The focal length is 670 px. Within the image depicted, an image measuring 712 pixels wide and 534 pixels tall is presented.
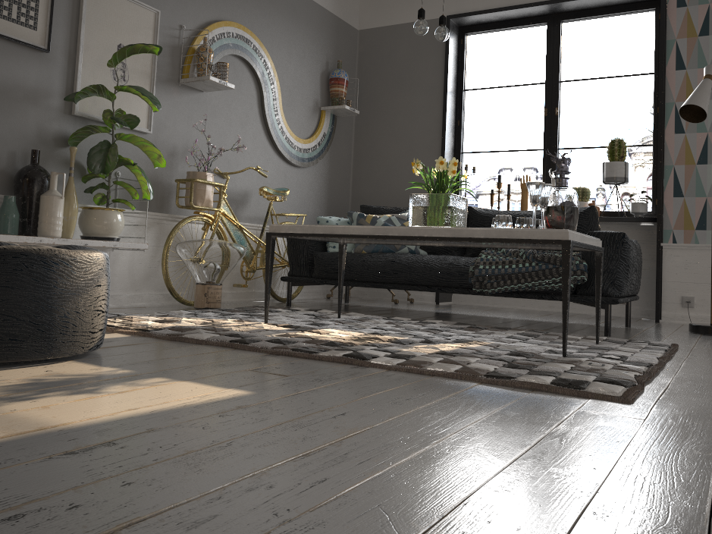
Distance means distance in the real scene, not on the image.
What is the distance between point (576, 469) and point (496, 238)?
1.59 metres

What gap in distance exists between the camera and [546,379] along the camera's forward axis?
6.59 feet

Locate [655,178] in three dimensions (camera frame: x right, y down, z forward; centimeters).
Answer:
(239, -70, 532)

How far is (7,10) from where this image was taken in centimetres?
333

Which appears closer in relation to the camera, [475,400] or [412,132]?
[475,400]

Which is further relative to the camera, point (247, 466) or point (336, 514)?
point (247, 466)

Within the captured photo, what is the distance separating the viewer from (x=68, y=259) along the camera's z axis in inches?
79.0

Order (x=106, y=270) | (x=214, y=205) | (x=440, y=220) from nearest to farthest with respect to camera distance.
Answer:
(x=106, y=270) → (x=440, y=220) → (x=214, y=205)

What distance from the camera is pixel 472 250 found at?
184 inches

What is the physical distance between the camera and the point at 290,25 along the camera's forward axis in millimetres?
5480

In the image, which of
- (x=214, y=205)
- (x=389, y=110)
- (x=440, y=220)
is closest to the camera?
(x=440, y=220)

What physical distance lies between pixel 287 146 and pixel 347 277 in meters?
1.53

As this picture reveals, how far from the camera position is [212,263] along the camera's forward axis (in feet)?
13.3

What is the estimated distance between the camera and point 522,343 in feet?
9.89

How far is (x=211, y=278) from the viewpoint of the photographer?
4.11 m

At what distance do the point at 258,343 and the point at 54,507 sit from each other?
1.64 metres

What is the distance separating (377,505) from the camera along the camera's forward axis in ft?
3.22

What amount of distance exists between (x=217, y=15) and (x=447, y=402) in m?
3.87

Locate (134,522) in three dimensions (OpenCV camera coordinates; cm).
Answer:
(-28, 32, 88)

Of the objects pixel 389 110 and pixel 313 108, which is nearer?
pixel 313 108

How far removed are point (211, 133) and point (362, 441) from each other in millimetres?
3796

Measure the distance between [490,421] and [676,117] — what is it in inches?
173

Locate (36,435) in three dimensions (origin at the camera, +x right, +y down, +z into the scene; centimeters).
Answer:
(-58, 31, 125)
